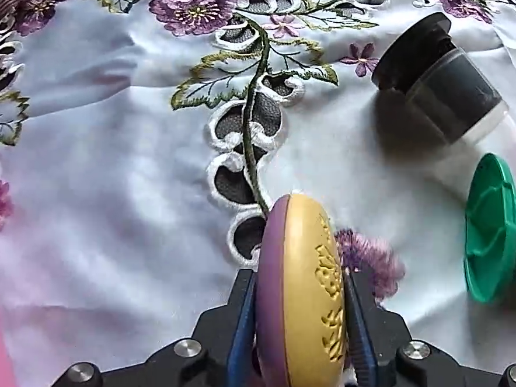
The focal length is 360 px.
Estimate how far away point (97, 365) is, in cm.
11.1
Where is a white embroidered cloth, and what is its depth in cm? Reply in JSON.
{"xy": [105, 135], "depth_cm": 16.2}
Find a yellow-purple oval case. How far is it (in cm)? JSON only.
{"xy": [300, 295], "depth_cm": 9.6}
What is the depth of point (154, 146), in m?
0.163
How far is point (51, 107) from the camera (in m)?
0.165
